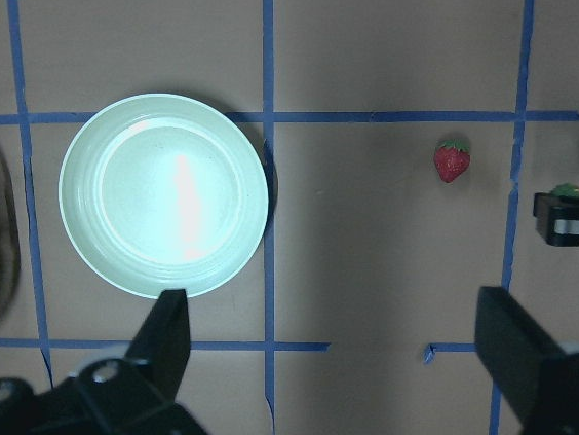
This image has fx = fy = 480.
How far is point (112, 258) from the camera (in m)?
0.476
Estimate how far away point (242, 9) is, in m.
0.443
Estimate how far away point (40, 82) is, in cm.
45.9
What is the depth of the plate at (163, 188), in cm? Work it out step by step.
Physical size ≈ 19.8 cm
Edges: (59, 195), (267, 195)
Size in the image = 267 - 59 = 208 px
Distance from the camera = focal length · physical size / size in the image = 480 · 19.8 / 208 = 45.7 cm
